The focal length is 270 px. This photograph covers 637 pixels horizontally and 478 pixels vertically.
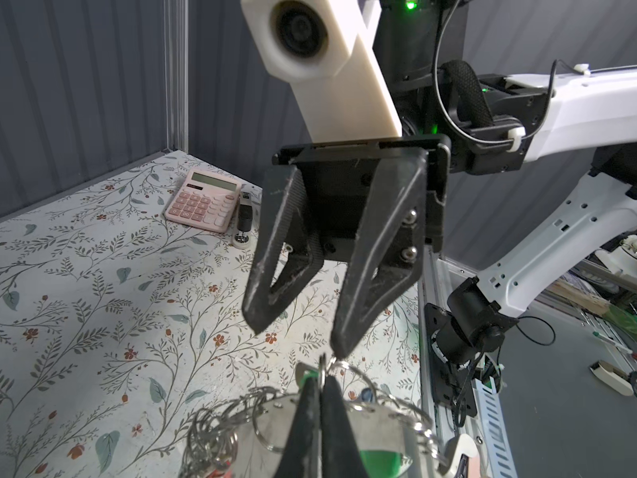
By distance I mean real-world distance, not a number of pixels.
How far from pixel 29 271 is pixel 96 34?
399 mm

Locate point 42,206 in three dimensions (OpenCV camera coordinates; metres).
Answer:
(-0.478, -0.052, 0.465)

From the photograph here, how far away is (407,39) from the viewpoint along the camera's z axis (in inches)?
6.49

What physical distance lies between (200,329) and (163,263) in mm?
138

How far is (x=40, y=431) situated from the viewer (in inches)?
10.53

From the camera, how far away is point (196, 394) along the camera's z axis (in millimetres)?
331

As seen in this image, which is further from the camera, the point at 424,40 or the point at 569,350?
the point at 569,350

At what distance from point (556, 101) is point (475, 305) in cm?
28.0

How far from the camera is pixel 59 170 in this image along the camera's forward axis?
50.7cm

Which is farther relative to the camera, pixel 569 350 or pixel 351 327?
pixel 569 350

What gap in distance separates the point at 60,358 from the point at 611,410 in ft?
2.986

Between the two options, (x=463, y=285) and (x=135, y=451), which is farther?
(x=463, y=285)

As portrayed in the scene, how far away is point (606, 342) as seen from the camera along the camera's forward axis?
0.678 m

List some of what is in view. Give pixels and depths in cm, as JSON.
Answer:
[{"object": "stapler", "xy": [243, 223], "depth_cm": 51.3}]

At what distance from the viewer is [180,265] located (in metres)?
0.464

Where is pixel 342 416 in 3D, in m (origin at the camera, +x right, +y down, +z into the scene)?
(0.007, 0.046, 0.075)

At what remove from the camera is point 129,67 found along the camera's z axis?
1.843 feet

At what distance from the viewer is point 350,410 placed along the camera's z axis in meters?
0.131
